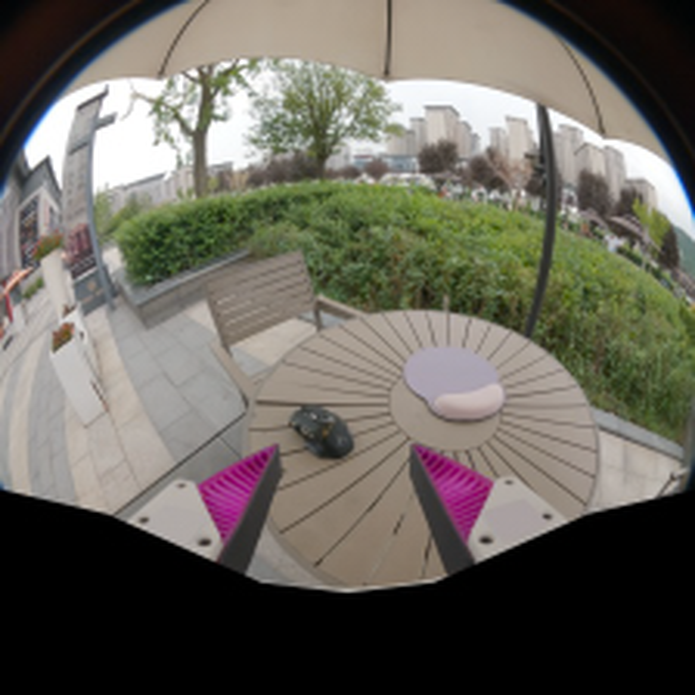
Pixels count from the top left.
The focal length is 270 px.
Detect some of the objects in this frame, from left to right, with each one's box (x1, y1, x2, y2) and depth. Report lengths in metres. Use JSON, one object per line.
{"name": "wooden chair", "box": [208, 251, 363, 403], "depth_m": 1.106}
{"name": "purple mouse pad", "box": [403, 348, 500, 416], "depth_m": 0.604}

